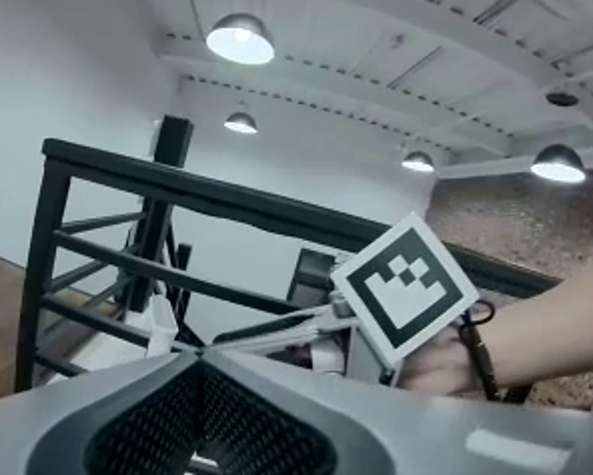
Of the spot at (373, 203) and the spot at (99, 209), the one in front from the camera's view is the spot at (99, 209).
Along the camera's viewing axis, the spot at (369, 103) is 4.17 meters out.
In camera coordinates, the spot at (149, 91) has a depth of 3.68 meters.
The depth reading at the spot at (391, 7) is 2.18 meters.
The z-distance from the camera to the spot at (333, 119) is 5.62 meters.
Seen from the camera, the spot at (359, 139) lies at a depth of 5.76 meters.
